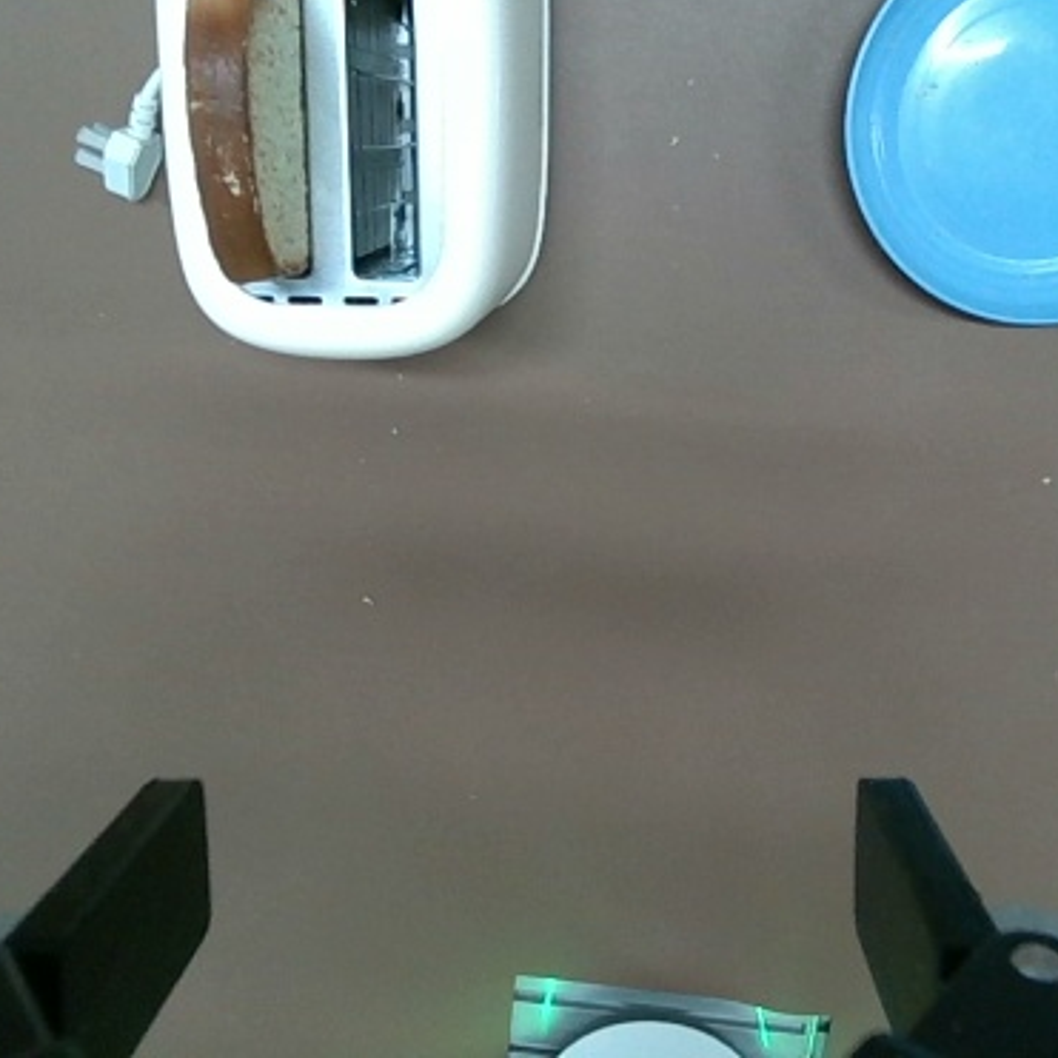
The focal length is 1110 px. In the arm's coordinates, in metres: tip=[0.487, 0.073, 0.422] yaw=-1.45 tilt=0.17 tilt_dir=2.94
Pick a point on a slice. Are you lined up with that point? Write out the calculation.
Slice: at (243, 18)
Spot straight below the gripper: (628, 305)
Offset right in the image ~ -0.109 m
Offset up in the image ~ 0.130 m
Image right, in the arm's axes = (cos(yaw), sin(yaw)) = (cos(-1.45), sin(-1.45)) = (0.121, -0.993)
Image up, in the arm's axes = (-sin(yaw), cos(yaw)) = (0.993, 0.121)
Move = offset right * image right + offset up * image up = -0.109 * (0.121, -0.993) + 0.130 * (0.993, 0.121) = (0.116, 0.124) m
Target = tip + move = (0.487, 0.073) + (0.116, 0.124) = (0.603, 0.197) m
Distance to move = sqrt(0.116**2 + 0.124**2) = 0.170 m
Lined up (within 0.02 m)? 0.170 >= 0.02, so no
